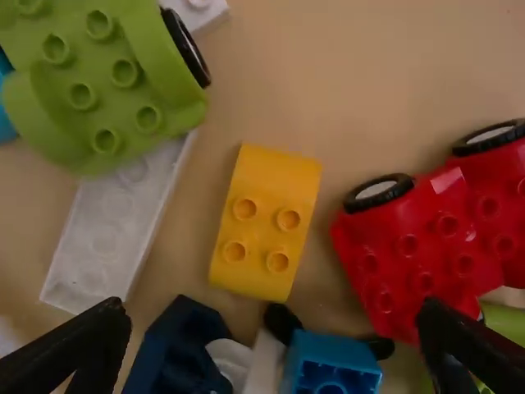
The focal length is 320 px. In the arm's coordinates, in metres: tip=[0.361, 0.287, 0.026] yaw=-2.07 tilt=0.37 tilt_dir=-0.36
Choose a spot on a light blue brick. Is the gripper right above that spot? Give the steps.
Light blue brick: at (332, 364)
Going straight down, the gripper lands at: (275, 284)
Error right in the picture ≈ 0.021 m
Error up in the picture ≈ -0.025 m
Picture right, in the arm's axes = (cos(yaw), sin(yaw)) = (cos(-2.07), sin(-2.07)) = (-0.479, -0.878)
Picture up, in the arm's axes = (-sin(yaw), cos(yaw)) = (0.878, -0.479)
Move = error right · picture right + error up · picture up = 0.021 · (-0.479, -0.878) + (-0.025) · (0.878, -0.479) = (-0.032, -0.006) m
Target = tip + move = (0.361, 0.287) + (-0.032, -0.006) = (0.329, 0.281) m
Length of the move = √((-0.032)² + (-0.006)²) = 0.033 m
Lined up (within 0.02 m)? 0.033 ≥ 0.02, so no
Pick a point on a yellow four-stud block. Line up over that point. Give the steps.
Yellow four-stud block: at (267, 222)
Going straight down, the gripper lands at: (275, 284)
Error right in the picture ≈ -0.003 m
Error up in the picture ≈ 0.024 m
Picture right, in the arm's axes = (cos(yaw), sin(yaw)) = (cos(-2.07), sin(-2.07)) = (-0.479, -0.878)
Picture up, in the arm's axes = (-sin(yaw), cos(yaw)) = (0.878, -0.479)
Move = error right · picture right + error up · picture up = -0.003 · (-0.479, -0.878) + 0.024 · (0.878, -0.479) = (0.023, -0.009) m
Target = tip + move = (0.361, 0.287) + (0.023, -0.009) = (0.384, 0.278) m
Length of the move = √(0.023² + (-0.009)²) = 0.025 m
Lined up already (within 0.02 m)? 0.025 ≥ 0.02, so no
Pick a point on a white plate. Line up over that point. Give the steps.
White plate: at (116, 222)
Going straight down, the gripper lands at: (275, 284)
Error right in the picture ≈ -0.063 m
Error up in the picture ≈ 0.023 m
Picture right, in the arm's axes = (cos(yaw), sin(yaw)) = (cos(-2.07), sin(-2.07)) = (-0.479, -0.878)
Picture up, in the arm's axes = (-sin(yaw), cos(yaw)) = (0.878, -0.479)
Move = error right · picture right + error up · picture up = -0.063 · (-0.479, -0.878) + 0.023 · (0.878, -0.479) = (0.050, 0.044) m
Target = tip + move = (0.361, 0.287) + (0.050, 0.044) = (0.411, 0.331) m
Length of the move = √(0.050² + 0.044²) = 0.067 m
Lined up already (within 0.02 m)? 0.067 ≥ 0.02, so no
